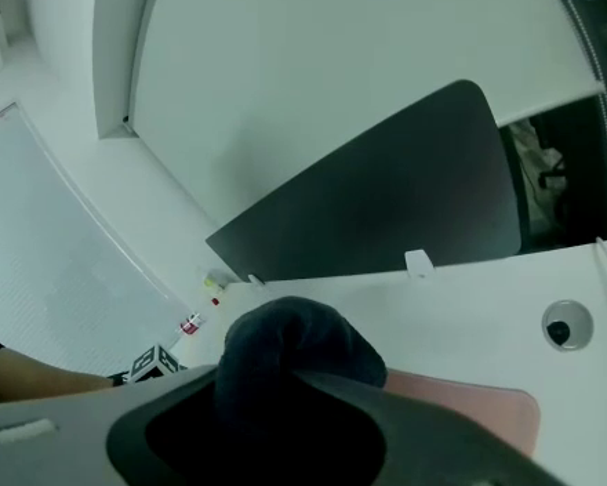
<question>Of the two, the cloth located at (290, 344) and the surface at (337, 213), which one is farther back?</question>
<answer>The surface at (337, 213)</answer>
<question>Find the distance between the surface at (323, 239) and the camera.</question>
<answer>42.5 centimeters</answer>
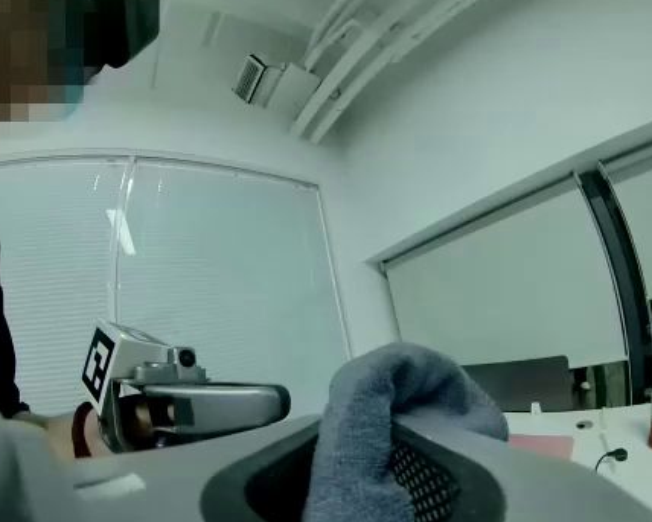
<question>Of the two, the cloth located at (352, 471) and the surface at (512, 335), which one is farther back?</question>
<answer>The surface at (512, 335)</answer>
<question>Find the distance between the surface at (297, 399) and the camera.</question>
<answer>102.5 centimeters</answer>
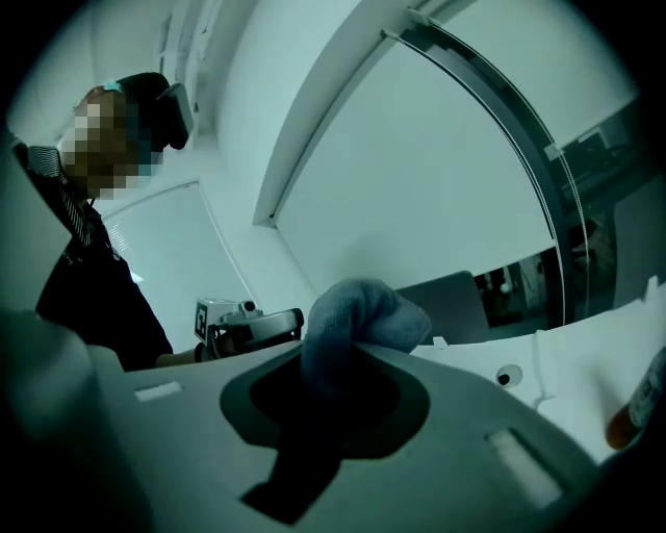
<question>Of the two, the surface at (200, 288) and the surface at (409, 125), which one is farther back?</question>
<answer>The surface at (200, 288)</answer>
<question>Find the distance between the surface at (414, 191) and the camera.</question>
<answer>44.9 centimeters</answer>
